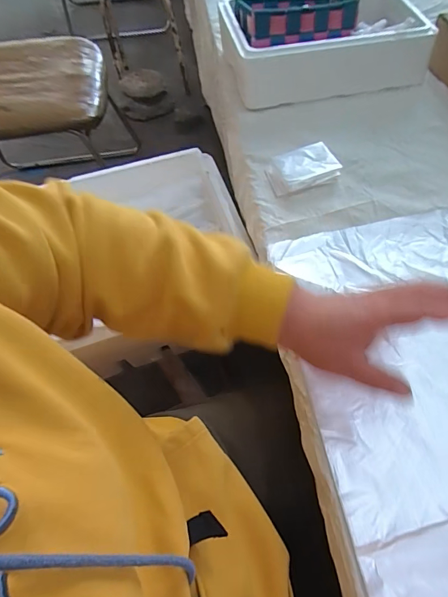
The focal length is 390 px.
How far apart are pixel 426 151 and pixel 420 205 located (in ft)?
0.379

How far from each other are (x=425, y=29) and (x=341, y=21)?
0.135 meters

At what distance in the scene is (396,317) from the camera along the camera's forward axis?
30.5 cm

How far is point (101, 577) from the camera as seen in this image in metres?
0.201

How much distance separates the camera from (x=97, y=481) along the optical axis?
0.236 metres

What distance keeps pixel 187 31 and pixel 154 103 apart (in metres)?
0.322

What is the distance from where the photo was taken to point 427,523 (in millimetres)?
306

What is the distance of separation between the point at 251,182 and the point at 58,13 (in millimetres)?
2030

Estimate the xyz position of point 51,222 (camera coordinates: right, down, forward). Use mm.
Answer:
(-124, -55, 319)

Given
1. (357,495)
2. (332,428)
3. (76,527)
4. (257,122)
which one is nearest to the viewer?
(76,527)

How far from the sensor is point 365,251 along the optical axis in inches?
18.74

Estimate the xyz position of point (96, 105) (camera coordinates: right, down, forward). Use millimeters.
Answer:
(-299, -474, 1052)

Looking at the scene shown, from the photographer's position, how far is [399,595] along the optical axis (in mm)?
284

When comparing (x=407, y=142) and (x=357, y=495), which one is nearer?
(x=357, y=495)

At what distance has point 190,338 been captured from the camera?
13.48 inches

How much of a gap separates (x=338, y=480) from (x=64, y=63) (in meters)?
1.256

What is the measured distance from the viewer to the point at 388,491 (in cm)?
32.6

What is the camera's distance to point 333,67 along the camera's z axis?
62.0cm

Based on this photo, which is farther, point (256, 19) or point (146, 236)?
point (256, 19)

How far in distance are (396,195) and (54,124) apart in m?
0.886

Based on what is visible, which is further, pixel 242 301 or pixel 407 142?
pixel 407 142

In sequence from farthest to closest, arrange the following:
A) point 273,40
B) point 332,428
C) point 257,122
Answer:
1. point 257,122
2. point 273,40
3. point 332,428

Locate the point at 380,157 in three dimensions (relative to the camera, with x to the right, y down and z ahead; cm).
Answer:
(23.7, -20.7, 55.7)
